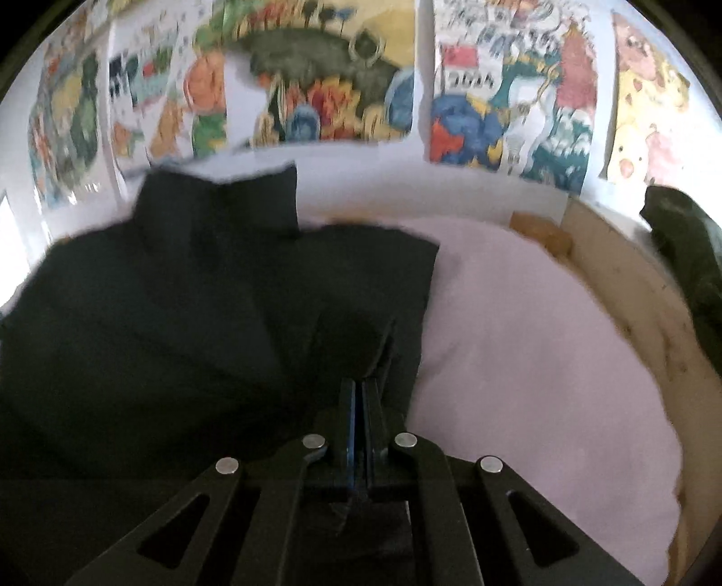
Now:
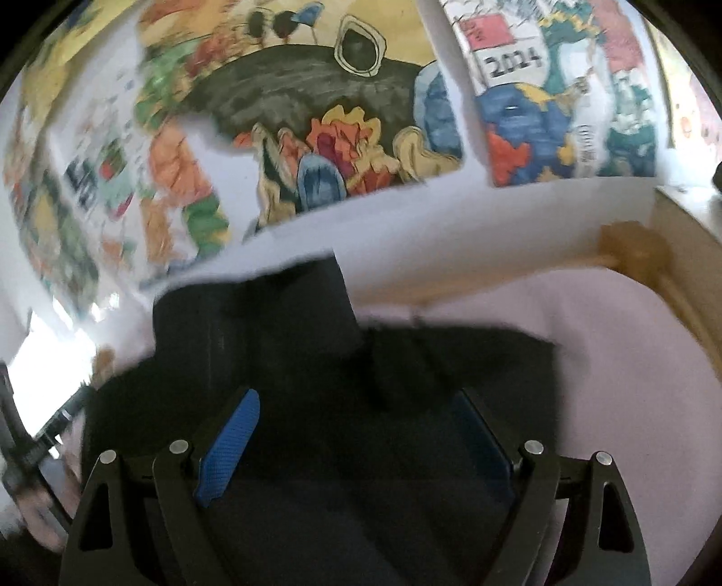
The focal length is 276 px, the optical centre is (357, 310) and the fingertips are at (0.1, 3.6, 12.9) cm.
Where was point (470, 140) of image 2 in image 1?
[419, 124]
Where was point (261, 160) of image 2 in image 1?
[269, 98]
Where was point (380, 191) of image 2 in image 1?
[343, 141]
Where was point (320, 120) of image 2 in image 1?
[321, 83]
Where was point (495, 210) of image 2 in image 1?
[425, 177]
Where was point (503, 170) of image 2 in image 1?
[438, 151]
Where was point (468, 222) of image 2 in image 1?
[402, 180]
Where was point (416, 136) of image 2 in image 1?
[381, 111]
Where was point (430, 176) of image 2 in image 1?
[382, 140]
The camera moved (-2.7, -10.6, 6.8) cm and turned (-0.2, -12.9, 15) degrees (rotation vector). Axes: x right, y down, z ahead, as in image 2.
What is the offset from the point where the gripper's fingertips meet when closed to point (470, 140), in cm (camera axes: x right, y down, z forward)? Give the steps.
In image 1: (419, 124)
Lens distortion: too large to triangulate
Depth by eye ~ 20.0 cm
Right of the camera ~ 10.3 cm
Down from the camera ~ -15.6 cm
Offset = (right, down, depth) - fingertips = (10.3, -15.6, 20.0) - (0.1, 3.6, 12.9) = (10.2, -19.2, 7.1) cm
Would closing now pinch that exact spot? no
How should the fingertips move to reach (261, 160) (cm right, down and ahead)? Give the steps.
In image 1: (269, 98)
Lens distortion: too large to triangulate
Depth by eye ~ 23.7 cm
Right of the camera ~ -9.8 cm
Down from the camera ~ -15.3 cm
Offset = (right, down, depth) - fingertips = (-9.8, -15.3, 23.7) - (0.1, 3.6, 12.9) = (-9.9, -18.9, 10.8) cm
Would closing now pinch that exact spot? no
